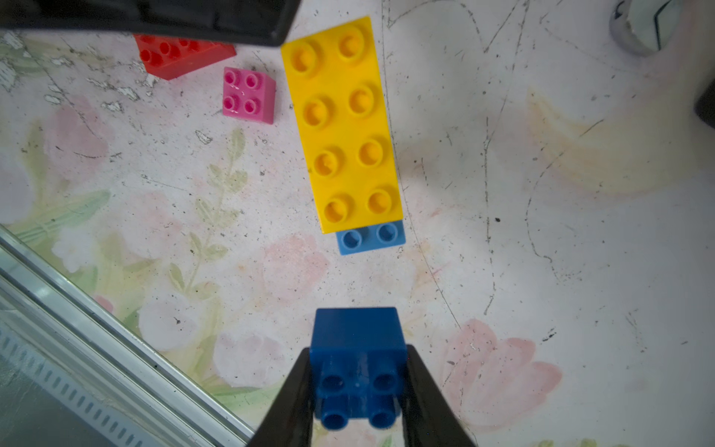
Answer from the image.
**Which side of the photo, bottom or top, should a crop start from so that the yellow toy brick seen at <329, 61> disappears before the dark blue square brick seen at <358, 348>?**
Top.

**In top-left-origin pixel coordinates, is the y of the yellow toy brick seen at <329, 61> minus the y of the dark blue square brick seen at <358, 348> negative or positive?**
Negative.

